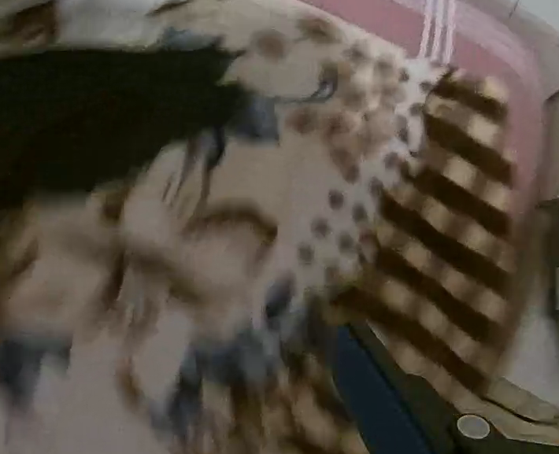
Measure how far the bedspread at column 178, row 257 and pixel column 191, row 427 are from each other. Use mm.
98 mm.
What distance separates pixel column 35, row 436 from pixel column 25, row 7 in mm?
268 mm.
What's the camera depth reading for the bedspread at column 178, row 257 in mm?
262 mm.
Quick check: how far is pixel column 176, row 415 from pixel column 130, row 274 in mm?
84 mm.
